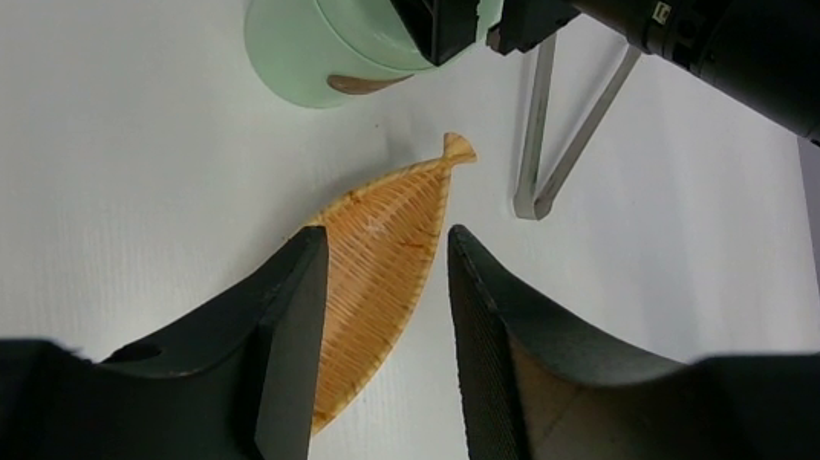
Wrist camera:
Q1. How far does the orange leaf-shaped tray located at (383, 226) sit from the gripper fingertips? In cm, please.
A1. approx. 29 cm

